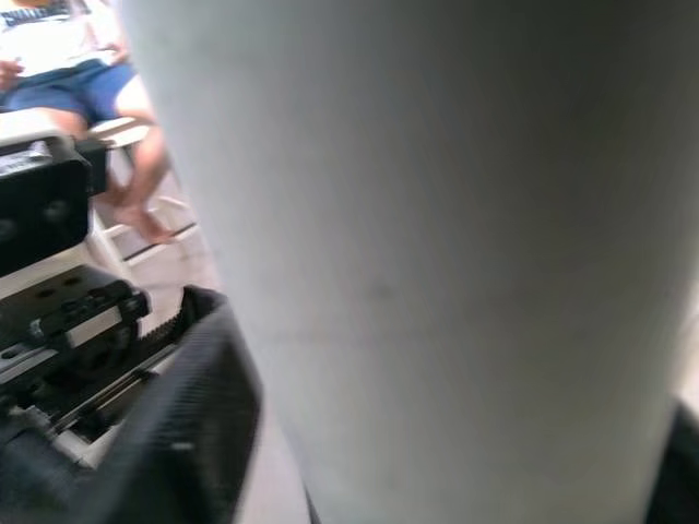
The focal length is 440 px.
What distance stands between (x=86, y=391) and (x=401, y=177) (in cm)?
18.4

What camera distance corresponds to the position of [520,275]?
5.2 cm

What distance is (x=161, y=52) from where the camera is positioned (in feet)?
0.181

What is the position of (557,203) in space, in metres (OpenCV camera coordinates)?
(0.023, -0.006, 0.050)

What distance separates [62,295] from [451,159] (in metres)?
0.175

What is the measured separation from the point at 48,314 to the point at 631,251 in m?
0.182

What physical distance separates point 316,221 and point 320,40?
20mm

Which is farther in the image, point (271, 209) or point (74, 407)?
point (74, 407)

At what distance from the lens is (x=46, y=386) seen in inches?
6.63

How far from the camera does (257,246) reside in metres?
0.061

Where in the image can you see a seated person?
[99,121]

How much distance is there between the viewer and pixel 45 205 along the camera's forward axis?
5.89 inches

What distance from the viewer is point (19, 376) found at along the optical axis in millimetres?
154

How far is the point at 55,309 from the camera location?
6.49 inches

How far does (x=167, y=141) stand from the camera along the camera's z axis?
2.46 inches

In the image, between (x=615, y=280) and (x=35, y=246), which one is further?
(x=35, y=246)

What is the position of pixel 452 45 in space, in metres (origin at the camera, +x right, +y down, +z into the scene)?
(0.010, -0.021, 0.045)
